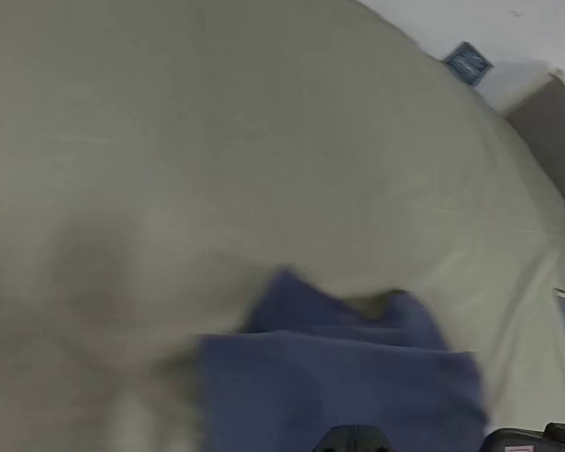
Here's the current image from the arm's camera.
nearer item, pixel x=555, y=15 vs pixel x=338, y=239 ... pixel x=338, y=239
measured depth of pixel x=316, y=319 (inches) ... 8.7
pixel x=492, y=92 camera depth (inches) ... 46.7
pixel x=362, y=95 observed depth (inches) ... 18.1
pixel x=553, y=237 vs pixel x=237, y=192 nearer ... pixel x=237, y=192
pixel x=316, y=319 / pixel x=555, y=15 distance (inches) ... 56.4
